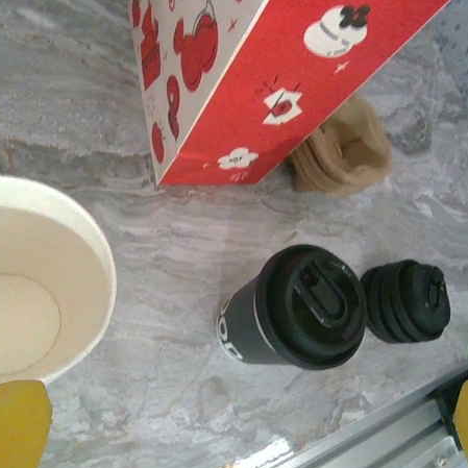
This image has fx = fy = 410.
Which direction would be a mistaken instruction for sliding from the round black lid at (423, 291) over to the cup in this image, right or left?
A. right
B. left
A.
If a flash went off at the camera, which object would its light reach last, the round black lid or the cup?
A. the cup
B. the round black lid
B.
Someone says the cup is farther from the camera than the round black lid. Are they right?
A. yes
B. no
B.
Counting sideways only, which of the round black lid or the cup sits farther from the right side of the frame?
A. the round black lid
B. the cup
B.
